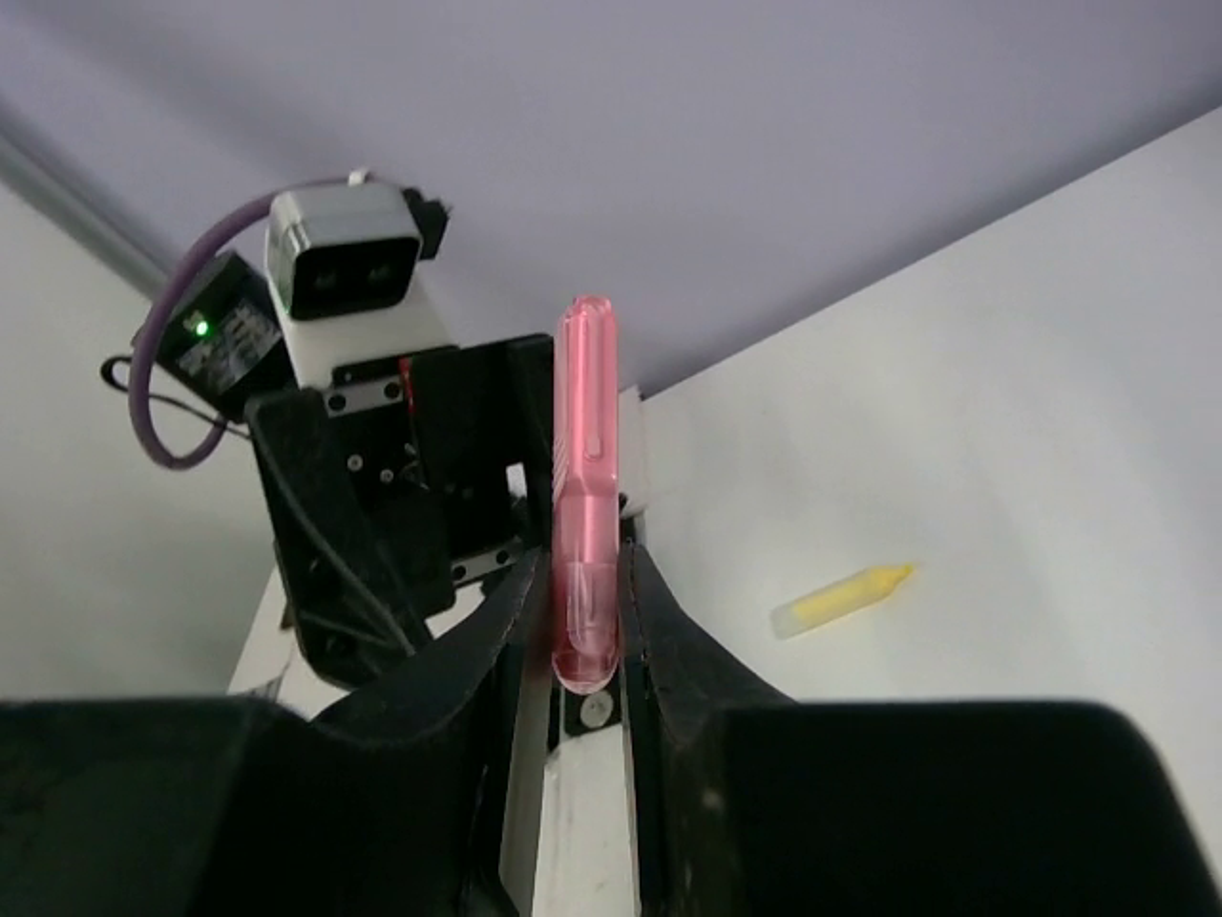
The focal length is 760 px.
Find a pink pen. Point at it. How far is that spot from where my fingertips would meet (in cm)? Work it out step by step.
Where the fingertips would meet: at (588, 561), depth ≈ 14.9 cm
Pink pen: at (583, 453), depth ≈ 13.3 cm
Ahead = object depth - fingertip depth = 13.3 - 14.9 = -1.6 cm
Right of the fingertips ≈ 0.0 cm
Down from the fingertips ≈ -2.1 cm
Distance = √(ahead² + right² + down²) = √((-1.6)² + 0.0² + (-2.1)²) = 2.6 cm
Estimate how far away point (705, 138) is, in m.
0.64
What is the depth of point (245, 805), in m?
0.03
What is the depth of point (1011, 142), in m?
0.64
